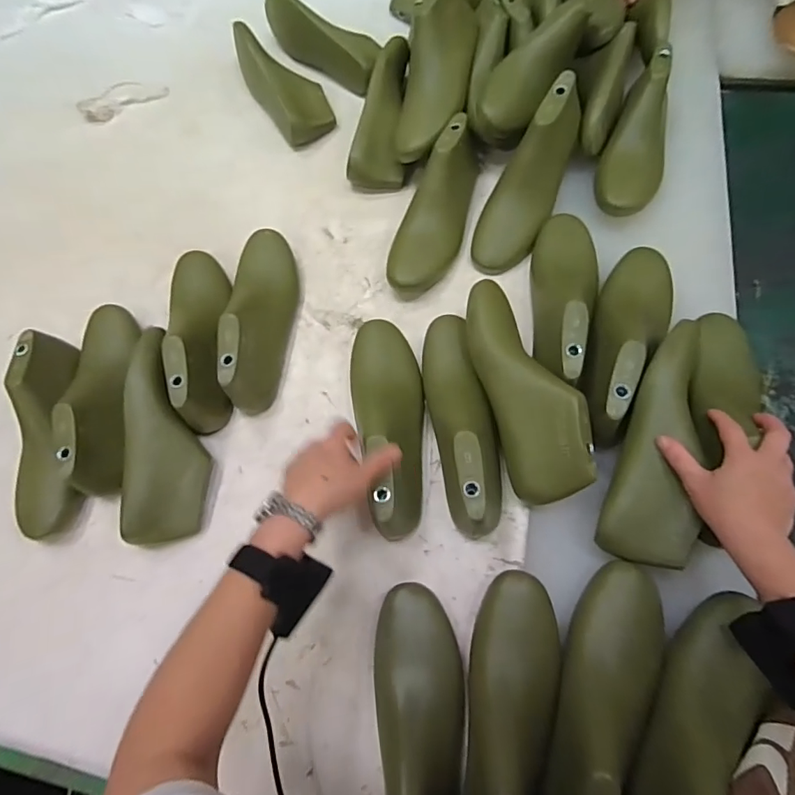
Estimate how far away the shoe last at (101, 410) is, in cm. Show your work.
Edges: (110, 304), (86, 495)
True span: about 23.8 cm
Span in pixels = sqrt((110 - 86)^2 + (495 - 304)^2) = 193 px
Focal length: about 490 px
Distance = focal length * true span / span in pixels = 490 * 23.8 / 193 = 60.4 cm
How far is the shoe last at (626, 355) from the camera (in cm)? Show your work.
Edges: (648, 247), (602, 447)
True span: about 22.7 cm
Span in pixels = sqrt((648 - 602)^2 + (447 - 247)^2) = 205 px
Distance = focal length * true span / span in pixels = 490 * 22.7 / 205 = 54.3 cm
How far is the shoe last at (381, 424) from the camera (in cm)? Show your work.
Edges: (378, 319), (404, 538)
True span: about 25.0 cm
Span in pixels = sqrt((404 - 378)^2 + (538 - 319)^2) = 221 px
Distance = focal length * true span / span in pixels = 490 * 25.0 / 221 = 55.4 cm
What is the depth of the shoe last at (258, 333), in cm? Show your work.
Edges: (277, 231), (236, 408)
True span: about 23.3 cm
Span in pixels = sqrt((277 - 236)^2 + (408 - 231)^2) = 182 px
Distance = focal length * true span / span in pixels = 490 * 23.3 / 182 = 62.7 cm
